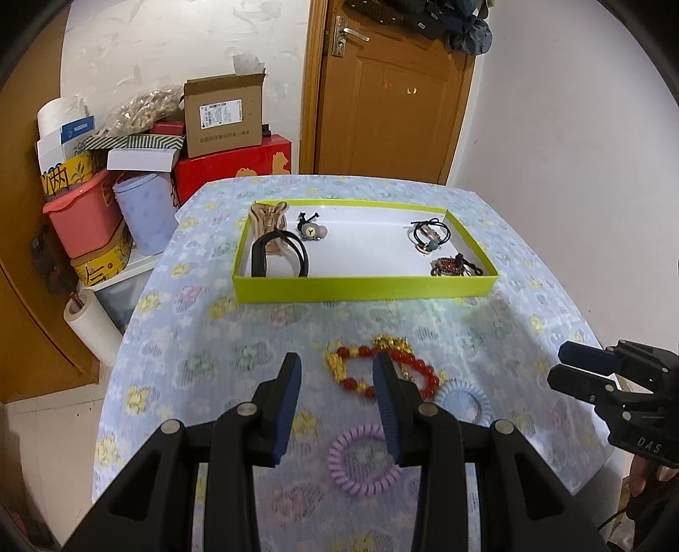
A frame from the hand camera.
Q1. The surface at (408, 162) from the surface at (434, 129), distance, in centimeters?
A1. 24.7 cm

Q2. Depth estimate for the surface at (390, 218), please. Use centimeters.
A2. 36.0 cm

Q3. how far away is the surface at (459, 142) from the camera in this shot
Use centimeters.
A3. 123.2 cm

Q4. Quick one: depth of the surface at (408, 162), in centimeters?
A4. 123.9 cm

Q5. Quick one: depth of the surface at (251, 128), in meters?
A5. 0.685 m

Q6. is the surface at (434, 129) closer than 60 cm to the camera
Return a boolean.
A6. False

